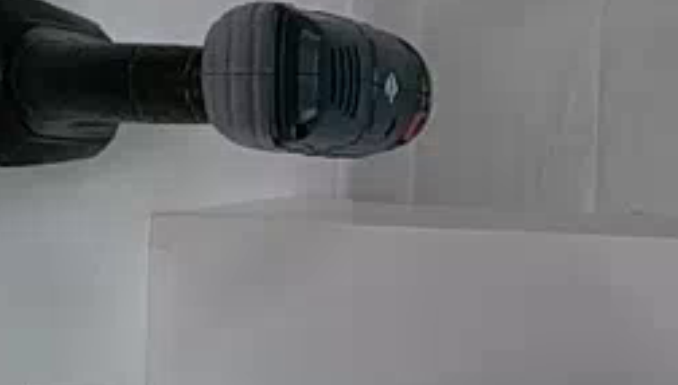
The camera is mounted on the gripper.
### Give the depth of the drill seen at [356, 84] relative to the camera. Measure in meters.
Approximately 0.176 m.

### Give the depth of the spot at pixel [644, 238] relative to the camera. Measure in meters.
Approximately 0.313 m.

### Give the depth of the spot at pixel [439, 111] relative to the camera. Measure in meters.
Approximately 0.892 m.

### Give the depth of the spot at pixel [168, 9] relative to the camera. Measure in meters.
Approximately 0.390 m.

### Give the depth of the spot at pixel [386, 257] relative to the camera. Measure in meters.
Approximately 0.345 m.

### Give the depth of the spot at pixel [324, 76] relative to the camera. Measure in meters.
Approximately 0.163 m.

